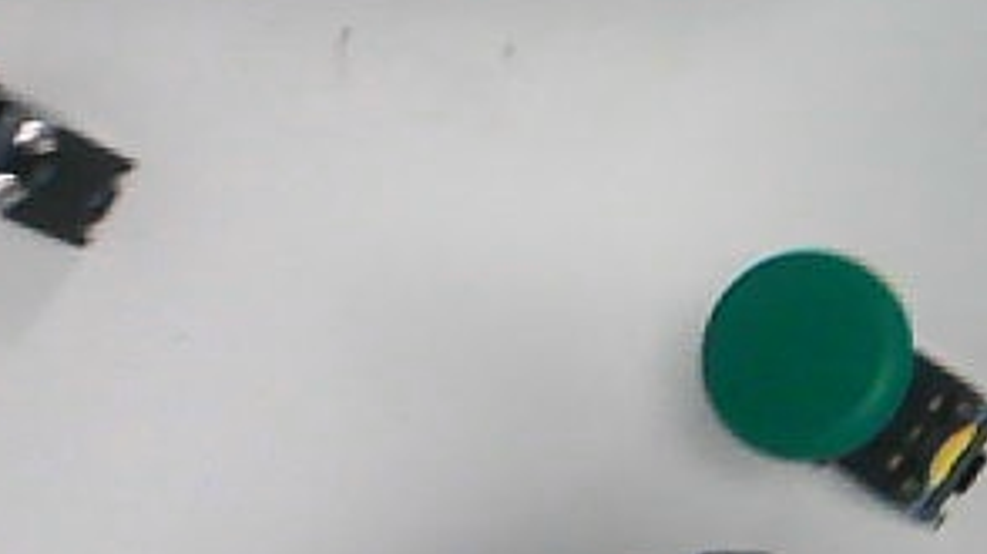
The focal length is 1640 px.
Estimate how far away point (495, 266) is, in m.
0.401
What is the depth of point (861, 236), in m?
0.363
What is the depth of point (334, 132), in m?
0.433
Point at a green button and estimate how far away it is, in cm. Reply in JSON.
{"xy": [807, 340], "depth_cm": 27.8}
